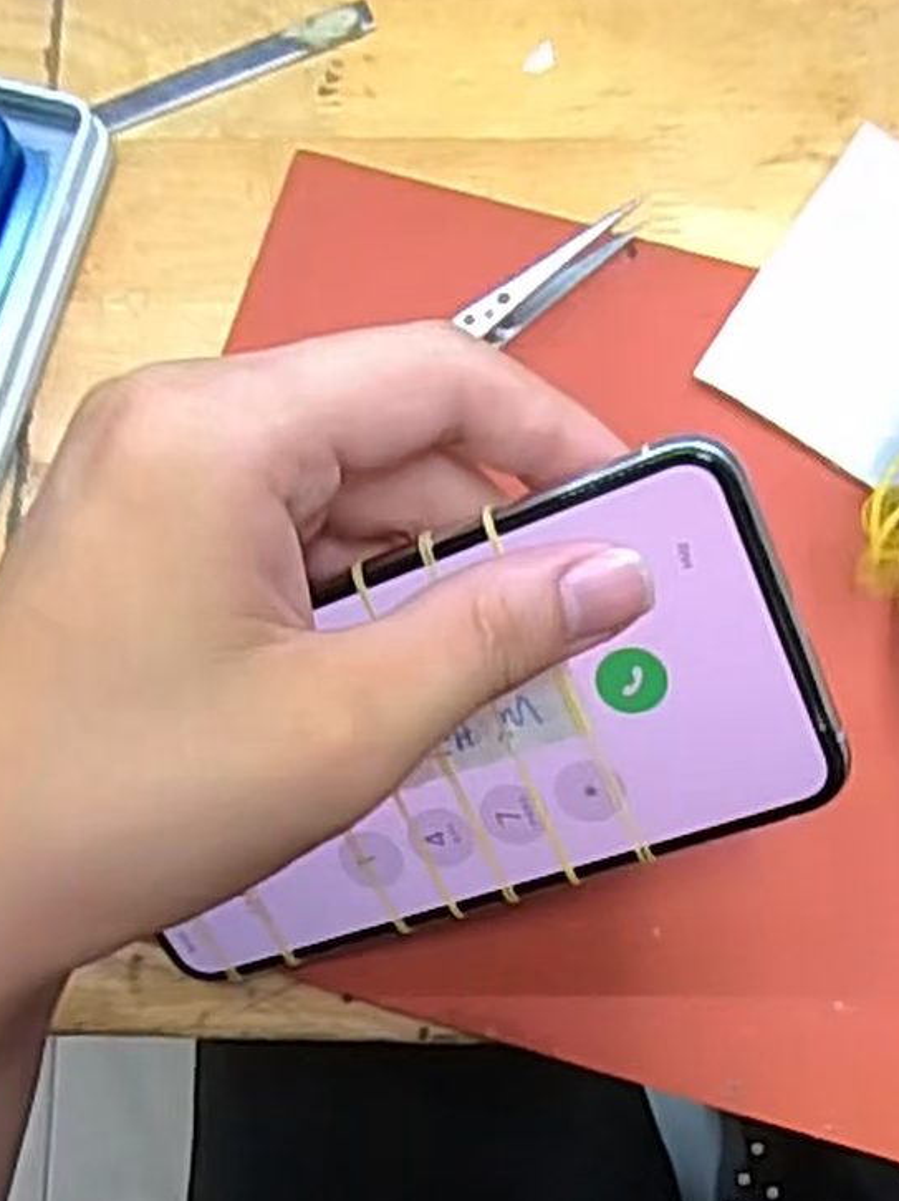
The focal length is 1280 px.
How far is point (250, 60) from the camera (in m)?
0.335
